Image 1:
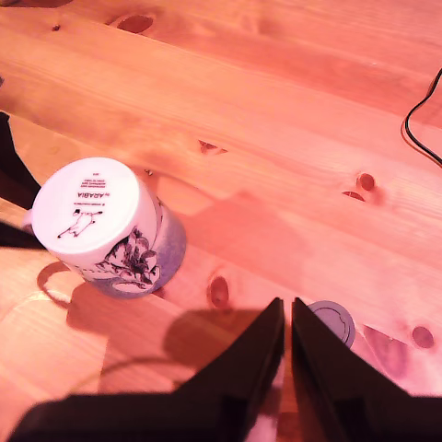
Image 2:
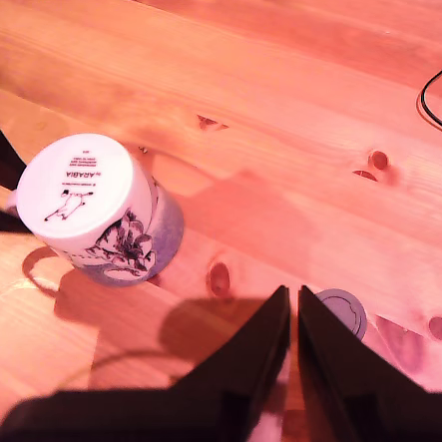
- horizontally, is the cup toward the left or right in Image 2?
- left
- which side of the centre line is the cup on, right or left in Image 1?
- left
